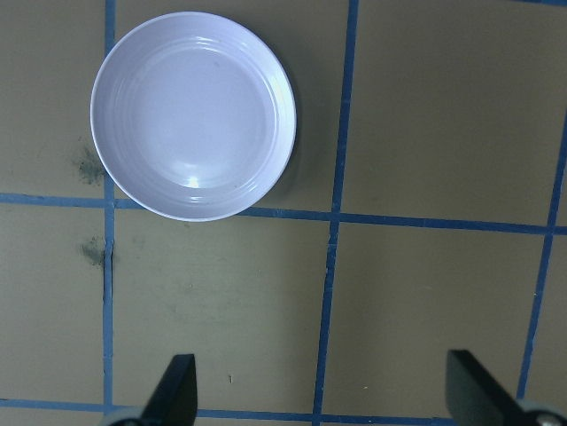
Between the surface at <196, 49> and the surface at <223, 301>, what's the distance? ~10.5 inches
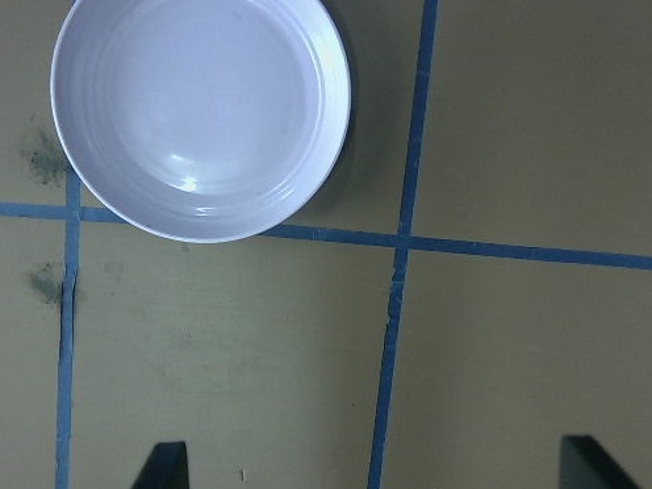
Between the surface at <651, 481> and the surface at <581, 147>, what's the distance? ~10.9 inches
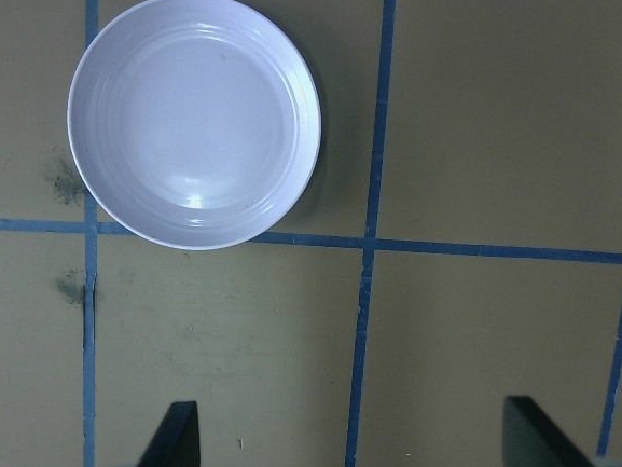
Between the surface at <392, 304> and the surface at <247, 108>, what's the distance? ~8.4 inches
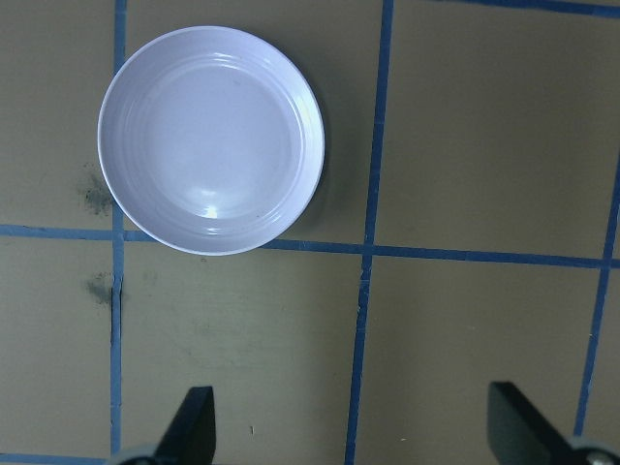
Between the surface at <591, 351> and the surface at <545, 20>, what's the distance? ~13.1 inches
